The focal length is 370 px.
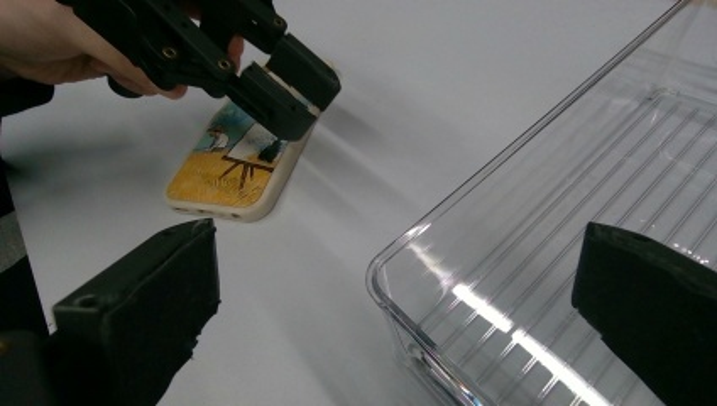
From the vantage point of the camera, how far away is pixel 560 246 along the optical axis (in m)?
0.188

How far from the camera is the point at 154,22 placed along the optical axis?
164 millimetres

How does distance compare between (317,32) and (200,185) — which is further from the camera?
(317,32)

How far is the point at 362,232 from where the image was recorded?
0.214 meters

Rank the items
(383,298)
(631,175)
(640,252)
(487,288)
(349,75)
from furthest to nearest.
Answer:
(349,75), (631,175), (487,288), (383,298), (640,252)

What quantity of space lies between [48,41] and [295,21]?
0.821ft

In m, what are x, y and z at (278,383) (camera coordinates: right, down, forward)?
(-0.037, 0.085, 0.172)

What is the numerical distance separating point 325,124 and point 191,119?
0.406 feet

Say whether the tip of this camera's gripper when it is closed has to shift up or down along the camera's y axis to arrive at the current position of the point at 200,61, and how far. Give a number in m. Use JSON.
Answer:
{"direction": "up", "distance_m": 0.071}

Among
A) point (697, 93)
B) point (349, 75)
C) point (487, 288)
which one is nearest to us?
point (487, 288)

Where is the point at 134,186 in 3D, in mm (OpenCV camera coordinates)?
(-168, -12, 275)

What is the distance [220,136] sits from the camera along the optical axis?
0.893 feet

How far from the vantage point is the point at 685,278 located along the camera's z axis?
0.061 meters

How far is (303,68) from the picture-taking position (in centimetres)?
20.1

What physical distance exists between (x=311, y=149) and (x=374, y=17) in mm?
182

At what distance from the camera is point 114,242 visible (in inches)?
9.61

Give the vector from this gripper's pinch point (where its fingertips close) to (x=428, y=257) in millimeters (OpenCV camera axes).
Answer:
(29, 23, 85)

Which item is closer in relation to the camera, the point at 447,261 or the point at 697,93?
the point at 447,261

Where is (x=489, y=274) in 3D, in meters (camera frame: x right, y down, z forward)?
(0.066, 0.036, 0.185)

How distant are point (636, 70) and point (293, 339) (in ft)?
0.925

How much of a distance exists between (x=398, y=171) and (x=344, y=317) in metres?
0.100

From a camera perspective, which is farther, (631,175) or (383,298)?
(631,175)

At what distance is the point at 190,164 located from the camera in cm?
25.9

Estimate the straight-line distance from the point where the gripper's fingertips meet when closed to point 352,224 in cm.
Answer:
10.8

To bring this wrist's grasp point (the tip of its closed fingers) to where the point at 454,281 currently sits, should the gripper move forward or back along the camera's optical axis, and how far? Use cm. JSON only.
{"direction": "forward", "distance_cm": 7.4}

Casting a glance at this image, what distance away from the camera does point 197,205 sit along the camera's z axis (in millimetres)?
236

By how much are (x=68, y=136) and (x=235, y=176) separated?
0.684ft
